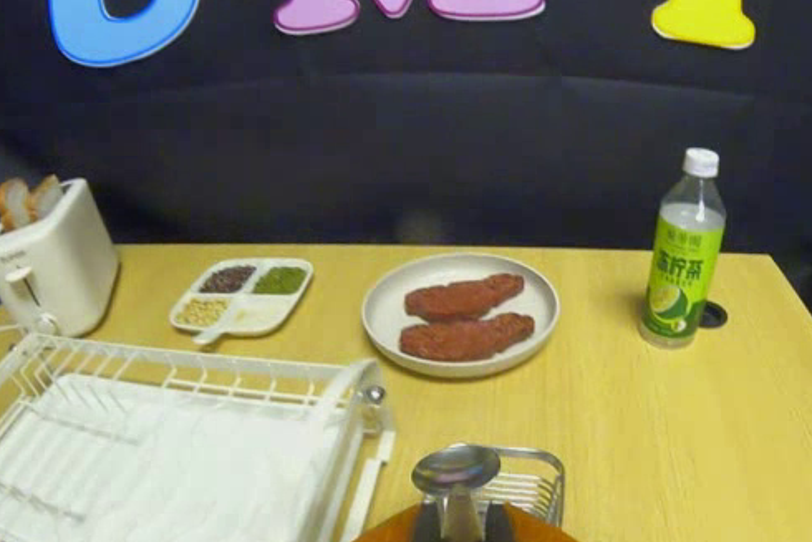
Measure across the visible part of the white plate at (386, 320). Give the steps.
Real size ≈ 20.1 cm
Edge pixels: (364, 323), (559, 307)
Size in the image = √((559 − 364)² + (323 − 307)²) = 196 px
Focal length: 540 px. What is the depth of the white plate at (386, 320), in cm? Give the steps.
Distance = focal length × real size / size in the image = 540 × 20.1 / 196 = 55.4 cm
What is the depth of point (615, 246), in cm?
78.8
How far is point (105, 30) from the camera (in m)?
0.572
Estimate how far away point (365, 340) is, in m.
0.538
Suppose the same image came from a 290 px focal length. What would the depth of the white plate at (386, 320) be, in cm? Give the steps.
Distance = focal length × real size / size in the image = 290 × 20.1 / 196 = 29.7 cm
